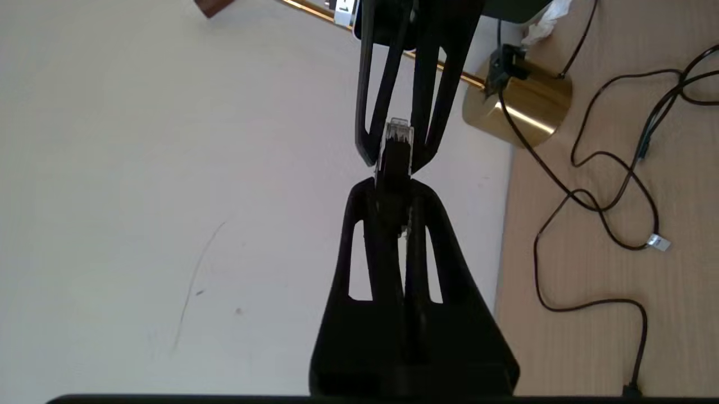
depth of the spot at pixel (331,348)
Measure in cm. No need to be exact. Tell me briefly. About 7 cm from the camera.
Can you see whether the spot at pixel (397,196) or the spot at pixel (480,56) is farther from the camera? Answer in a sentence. That's the spot at pixel (480,56).
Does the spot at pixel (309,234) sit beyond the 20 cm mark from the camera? yes
